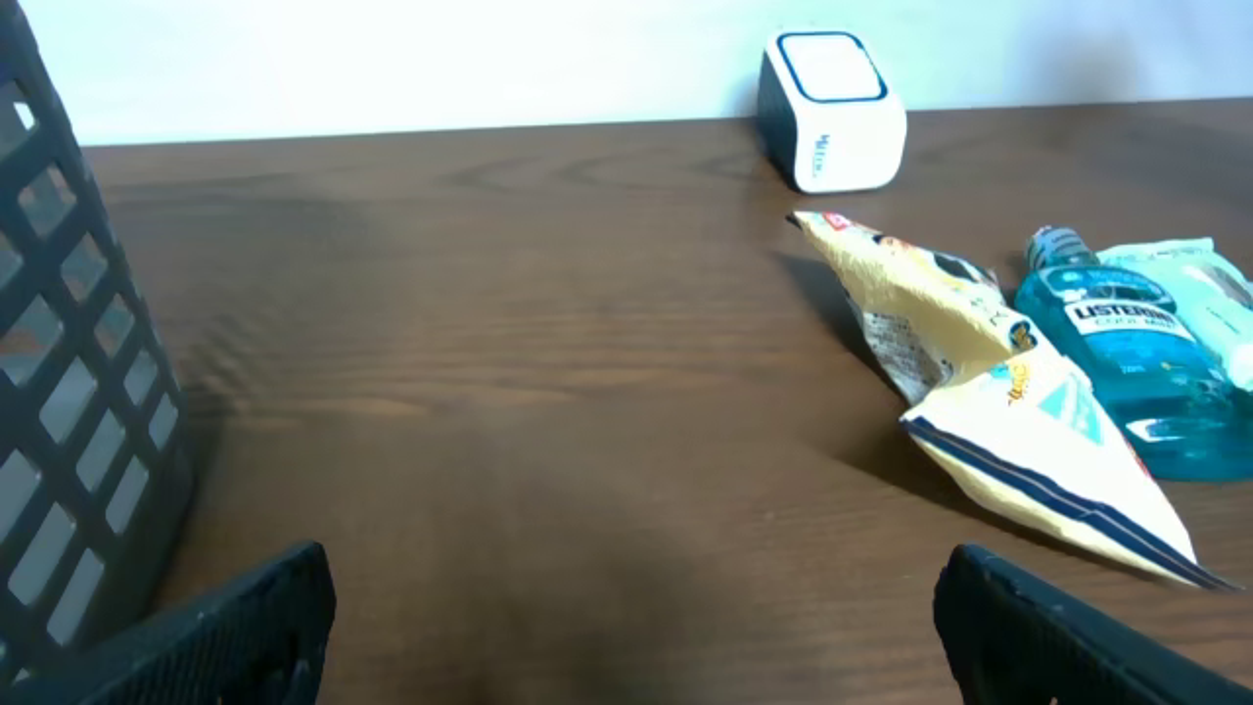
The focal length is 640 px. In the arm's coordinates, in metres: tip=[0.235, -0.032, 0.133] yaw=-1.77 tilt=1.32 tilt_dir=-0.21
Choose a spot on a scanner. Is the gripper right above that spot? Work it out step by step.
Scanner: pixel (833, 106)
Spot straight below the gripper: below the picture
Offset right in the picture ≈ 0.147 m
Offset up in the picture ≈ 0.411 m
Picture right, in the arm's axes = (cos(yaw), sin(yaw)) = (cos(-1.77), sin(-1.77)) = (-0.198, -0.980)
Picture up, in the arm's axes = (-sin(yaw), cos(yaw)) = (0.980, -0.198)
Move = offset right × picture right + offset up × picture up = 0.147 × (-0.198, -0.980) + 0.411 × (0.980, -0.198) = (0.374, -0.225) m
New position = tip + move = (0.235, -0.032) + (0.374, -0.225) = (0.609, -0.257) m
Distance to move = √(0.374² + (-0.225)²) = 0.436 m
Lined up (within 0.02 m)? 0.436 ≥ 0.02, so no
